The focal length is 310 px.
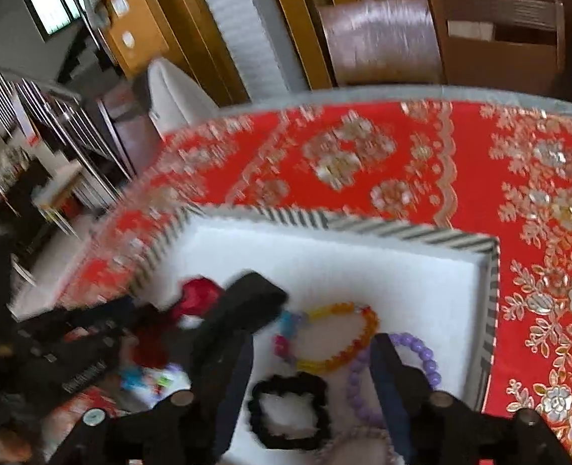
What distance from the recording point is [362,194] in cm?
32.5

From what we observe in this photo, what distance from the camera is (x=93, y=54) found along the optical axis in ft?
9.009

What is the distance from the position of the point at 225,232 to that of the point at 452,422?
0.317 m

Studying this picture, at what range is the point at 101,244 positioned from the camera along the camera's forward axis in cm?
47.0

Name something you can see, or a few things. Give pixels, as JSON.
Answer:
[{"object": "orange bracelet", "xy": [342, 339]}]

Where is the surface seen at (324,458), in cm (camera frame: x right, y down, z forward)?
(2.3, 14.6, 16.0)

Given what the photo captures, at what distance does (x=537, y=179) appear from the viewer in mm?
254

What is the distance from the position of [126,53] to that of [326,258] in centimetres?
136.0

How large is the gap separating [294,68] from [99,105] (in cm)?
81.5

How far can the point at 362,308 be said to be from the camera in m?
0.230

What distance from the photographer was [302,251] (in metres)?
0.291

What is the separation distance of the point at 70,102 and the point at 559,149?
2.563 metres

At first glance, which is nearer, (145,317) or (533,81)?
(145,317)

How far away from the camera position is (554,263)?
19.0cm

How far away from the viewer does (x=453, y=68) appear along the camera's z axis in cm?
64.6

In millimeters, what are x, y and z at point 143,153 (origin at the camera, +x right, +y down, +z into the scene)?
(-569, -322, 1106)

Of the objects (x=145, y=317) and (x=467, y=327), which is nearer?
(x=467, y=327)

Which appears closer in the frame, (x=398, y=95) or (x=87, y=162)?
(x=398, y=95)
